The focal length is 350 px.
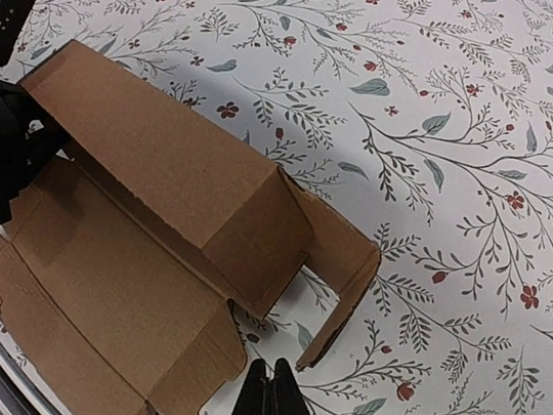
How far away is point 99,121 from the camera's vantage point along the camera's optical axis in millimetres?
156

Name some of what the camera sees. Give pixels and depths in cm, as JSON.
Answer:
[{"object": "raised panel", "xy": [171, 174], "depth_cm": 14.3}]

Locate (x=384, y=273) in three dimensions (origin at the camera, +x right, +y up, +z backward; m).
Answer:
(0.072, -0.044, -0.224)

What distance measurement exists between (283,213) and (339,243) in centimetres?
3.1

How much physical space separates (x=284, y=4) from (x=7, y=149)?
0.945 ft

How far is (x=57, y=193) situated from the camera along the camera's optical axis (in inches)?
9.43

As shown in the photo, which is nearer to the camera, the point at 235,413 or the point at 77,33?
the point at 235,413

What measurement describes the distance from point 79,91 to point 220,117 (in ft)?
0.411

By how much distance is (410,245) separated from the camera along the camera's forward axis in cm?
22.8

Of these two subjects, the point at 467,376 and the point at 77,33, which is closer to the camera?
the point at 467,376

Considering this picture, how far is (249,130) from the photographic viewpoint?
26.7cm

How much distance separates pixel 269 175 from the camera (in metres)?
0.144

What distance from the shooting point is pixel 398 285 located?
0.220 m

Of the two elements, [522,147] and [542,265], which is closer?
[542,265]

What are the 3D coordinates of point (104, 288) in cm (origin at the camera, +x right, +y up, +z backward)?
(-11.8, -5.7, -21.8)

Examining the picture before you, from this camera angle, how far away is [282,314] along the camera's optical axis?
0.220 meters

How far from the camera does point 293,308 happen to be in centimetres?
22.0

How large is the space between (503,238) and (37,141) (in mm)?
342
